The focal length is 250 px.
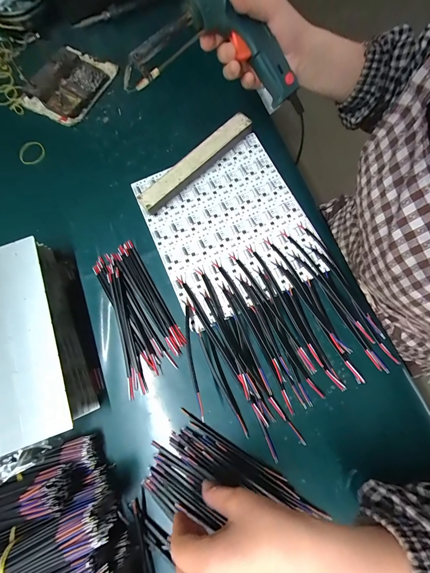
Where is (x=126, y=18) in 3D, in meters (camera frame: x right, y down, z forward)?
(-0.176, -0.534, 0.495)

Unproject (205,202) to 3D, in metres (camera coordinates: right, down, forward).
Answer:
(-0.014, -0.122, 0.360)

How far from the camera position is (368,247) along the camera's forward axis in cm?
26.9

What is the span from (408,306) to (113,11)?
702mm

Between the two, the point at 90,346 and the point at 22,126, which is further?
the point at 22,126

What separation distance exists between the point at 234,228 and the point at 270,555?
320mm

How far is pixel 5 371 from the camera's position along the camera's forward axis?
28.4 cm

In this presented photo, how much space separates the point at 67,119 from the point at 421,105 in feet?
1.641

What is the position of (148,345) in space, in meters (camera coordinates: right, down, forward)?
(-0.089, 0.080, 0.336)

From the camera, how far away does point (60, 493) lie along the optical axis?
0.253 m

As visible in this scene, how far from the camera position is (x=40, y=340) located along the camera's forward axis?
292 millimetres

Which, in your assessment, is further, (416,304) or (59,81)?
(59,81)

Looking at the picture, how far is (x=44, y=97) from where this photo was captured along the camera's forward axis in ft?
1.459

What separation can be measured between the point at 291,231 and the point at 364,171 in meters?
0.102

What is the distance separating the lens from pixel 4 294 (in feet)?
1.001

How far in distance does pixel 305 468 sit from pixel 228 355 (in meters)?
0.156

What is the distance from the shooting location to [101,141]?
1.408 ft

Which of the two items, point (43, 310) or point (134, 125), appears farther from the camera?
point (134, 125)

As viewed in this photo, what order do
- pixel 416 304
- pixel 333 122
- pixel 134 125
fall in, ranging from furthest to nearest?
pixel 333 122 > pixel 134 125 > pixel 416 304

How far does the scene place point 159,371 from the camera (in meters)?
0.328

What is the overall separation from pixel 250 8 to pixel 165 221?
0.249 meters

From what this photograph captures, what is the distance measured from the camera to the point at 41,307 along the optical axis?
0.300 metres

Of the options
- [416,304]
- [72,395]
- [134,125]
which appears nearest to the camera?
[416,304]
